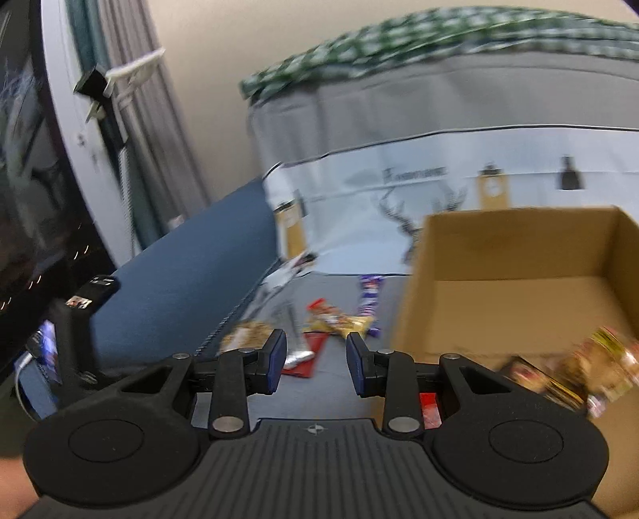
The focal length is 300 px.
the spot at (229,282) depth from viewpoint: 469 mm.
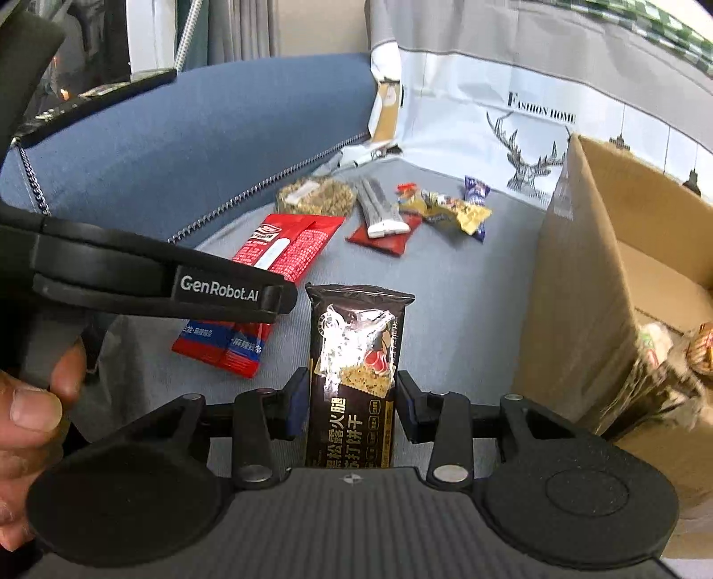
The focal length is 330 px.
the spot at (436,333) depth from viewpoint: 243 mm.
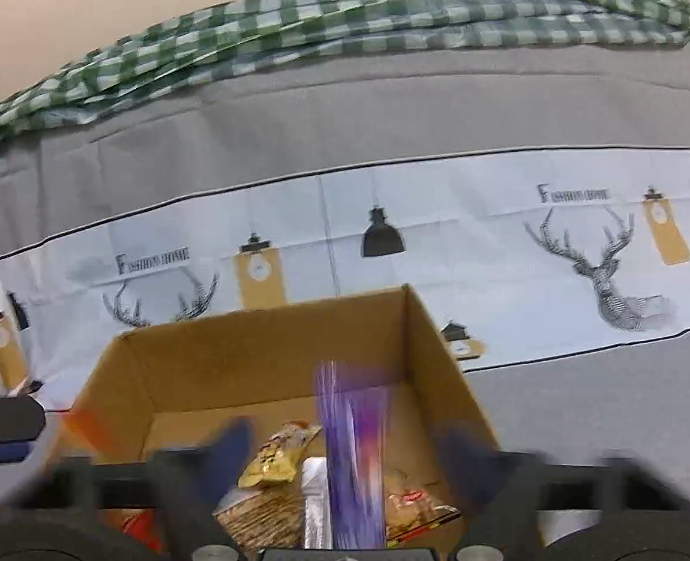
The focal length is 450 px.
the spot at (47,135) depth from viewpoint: 556 mm.
